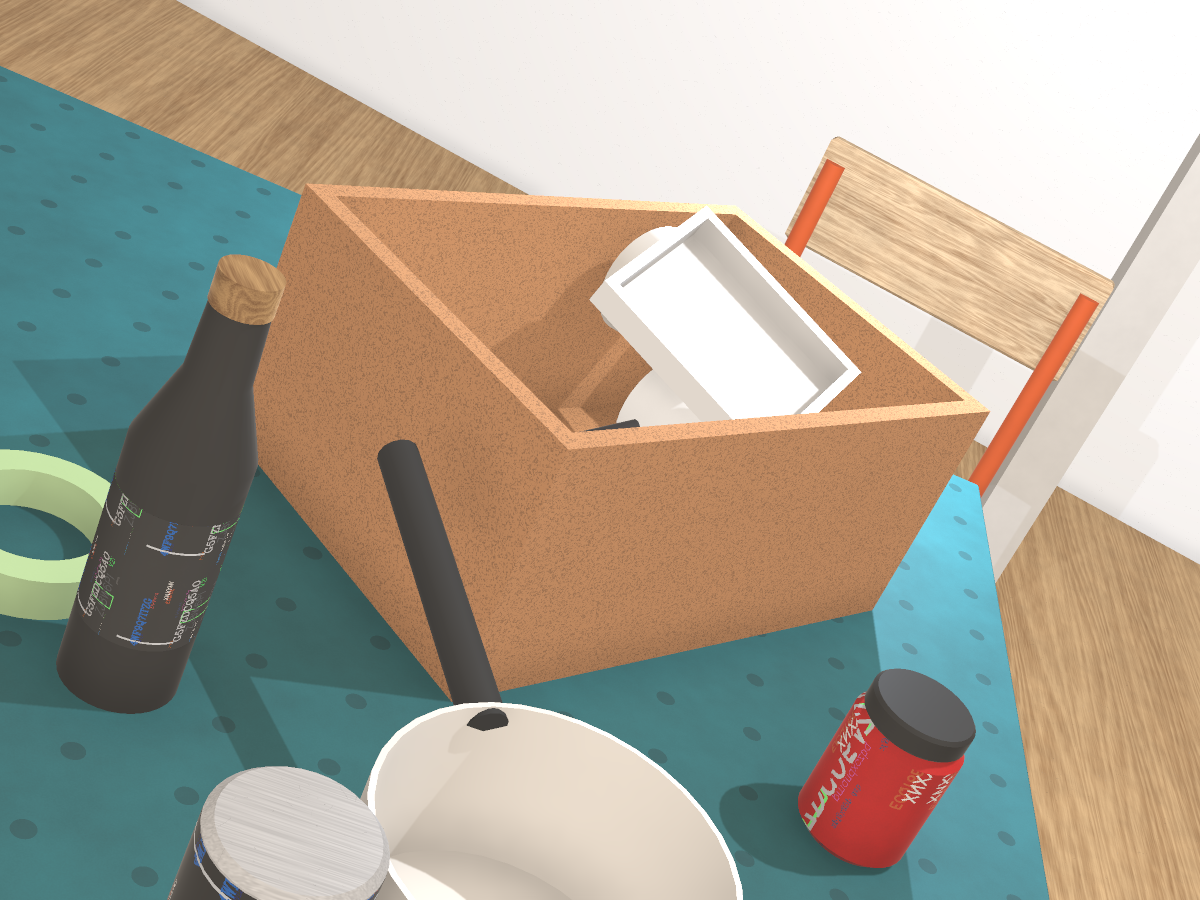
Relative to the camera, the tray at (722, 327) sits at a depth of 111 centimetres.
The depth of the jar at (886, 768) is 91 centimetres.
Along the optical axis, the spot at pixel (423, 235) lies beyond the bottle at (173, 506) by 30 centimetres.
